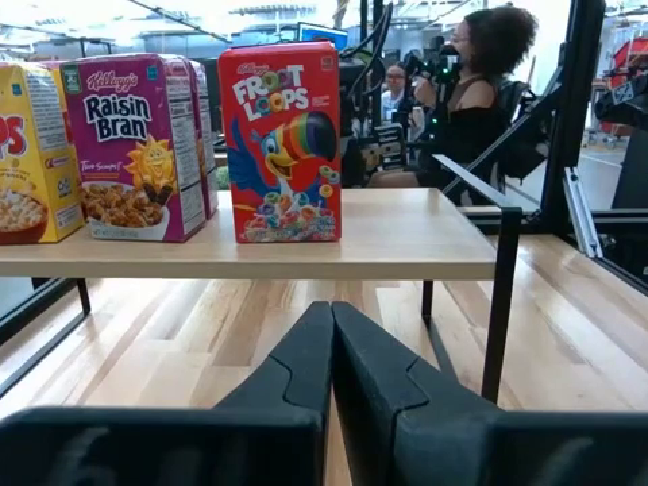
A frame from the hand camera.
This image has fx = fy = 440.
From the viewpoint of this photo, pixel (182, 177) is 293 mm away.
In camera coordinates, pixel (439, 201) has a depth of 418 mm.
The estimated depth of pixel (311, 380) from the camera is 65 mm.
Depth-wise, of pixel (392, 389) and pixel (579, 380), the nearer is pixel (392, 389).
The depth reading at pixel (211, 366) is 421 mm.
